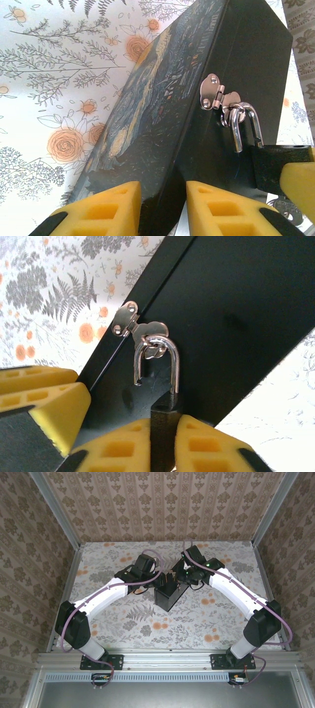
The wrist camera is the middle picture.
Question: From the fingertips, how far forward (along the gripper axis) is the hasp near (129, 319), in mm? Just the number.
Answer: 41

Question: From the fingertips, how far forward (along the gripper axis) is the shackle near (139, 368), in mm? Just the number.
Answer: 26

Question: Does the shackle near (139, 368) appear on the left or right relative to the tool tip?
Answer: left

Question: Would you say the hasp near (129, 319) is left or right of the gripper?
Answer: left

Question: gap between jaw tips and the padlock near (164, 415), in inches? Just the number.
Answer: 0.9

